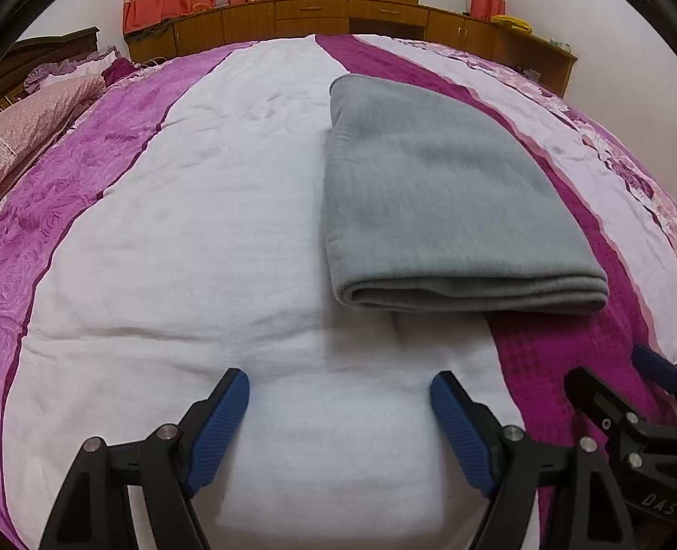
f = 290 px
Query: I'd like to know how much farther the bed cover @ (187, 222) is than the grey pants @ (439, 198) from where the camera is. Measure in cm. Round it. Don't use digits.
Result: three centimetres
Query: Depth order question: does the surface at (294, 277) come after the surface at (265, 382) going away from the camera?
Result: yes
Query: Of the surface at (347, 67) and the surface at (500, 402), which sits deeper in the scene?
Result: the surface at (347, 67)
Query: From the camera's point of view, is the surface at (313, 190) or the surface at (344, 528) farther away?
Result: the surface at (313, 190)
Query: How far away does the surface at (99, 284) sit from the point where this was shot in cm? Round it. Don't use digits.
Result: thirteen centimetres
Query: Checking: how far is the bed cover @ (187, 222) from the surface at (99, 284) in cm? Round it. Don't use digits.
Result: seven centimetres
